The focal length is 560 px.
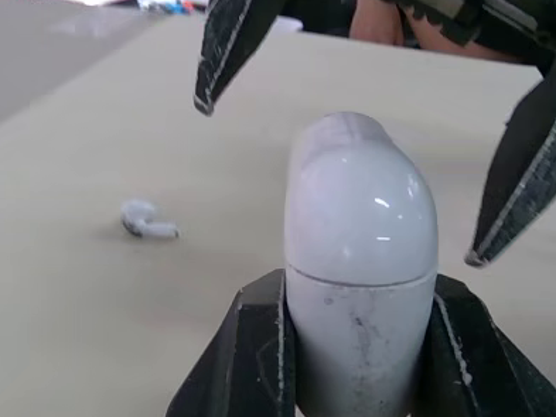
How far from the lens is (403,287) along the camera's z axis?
0.222 ft

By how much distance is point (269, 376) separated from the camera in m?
0.06

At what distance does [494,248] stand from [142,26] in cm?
51.3

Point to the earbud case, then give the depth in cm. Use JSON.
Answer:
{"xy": [358, 267], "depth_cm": 6.6}

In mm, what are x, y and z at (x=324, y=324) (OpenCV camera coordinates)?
(6, 15, 69)

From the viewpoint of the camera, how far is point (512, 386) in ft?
0.21

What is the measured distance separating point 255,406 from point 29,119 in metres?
0.34

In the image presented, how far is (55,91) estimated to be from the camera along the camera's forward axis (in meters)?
0.40

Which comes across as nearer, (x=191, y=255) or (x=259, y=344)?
(x=259, y=344)

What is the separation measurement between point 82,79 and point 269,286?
37.8cm

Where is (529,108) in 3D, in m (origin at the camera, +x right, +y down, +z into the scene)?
(0.057, -0.023, 0.127)

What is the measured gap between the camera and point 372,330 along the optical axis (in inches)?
2.67

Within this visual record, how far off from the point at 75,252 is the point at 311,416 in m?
0.19

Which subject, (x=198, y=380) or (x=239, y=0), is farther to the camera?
(x=239, y=0)

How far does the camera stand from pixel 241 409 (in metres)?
0.06

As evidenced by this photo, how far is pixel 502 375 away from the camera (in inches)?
2.52

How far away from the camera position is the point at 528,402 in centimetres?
6.1
